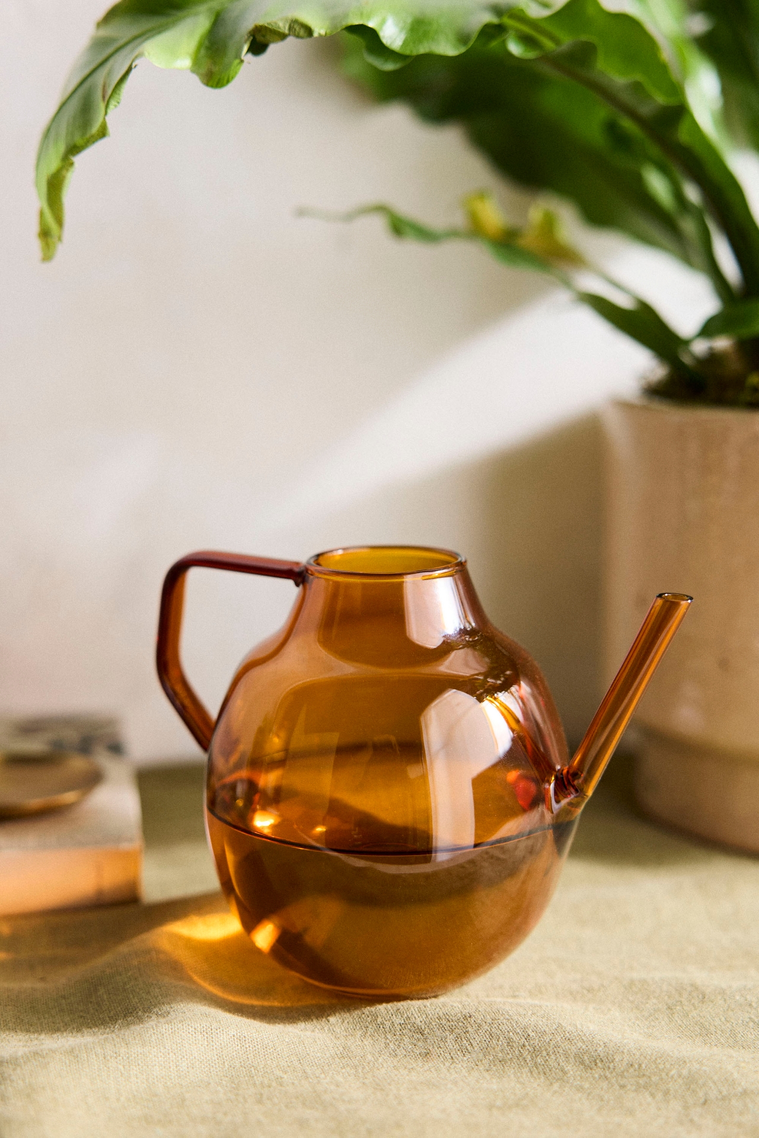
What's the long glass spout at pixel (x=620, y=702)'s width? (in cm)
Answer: Maybe 1.1 cm.
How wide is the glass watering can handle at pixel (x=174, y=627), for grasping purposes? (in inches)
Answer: Roughly 2.0 in.
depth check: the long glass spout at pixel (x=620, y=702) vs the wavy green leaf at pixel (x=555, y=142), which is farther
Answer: The wavy green leaf is deeper.
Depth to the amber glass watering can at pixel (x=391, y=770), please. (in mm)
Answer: I'd estimate 505 mm.
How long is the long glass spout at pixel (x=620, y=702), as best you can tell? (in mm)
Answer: around 81 mm
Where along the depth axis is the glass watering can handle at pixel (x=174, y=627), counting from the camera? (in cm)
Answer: The camera is 58.5 cm from the glass watering can handle at pixel (x=174, y=627).
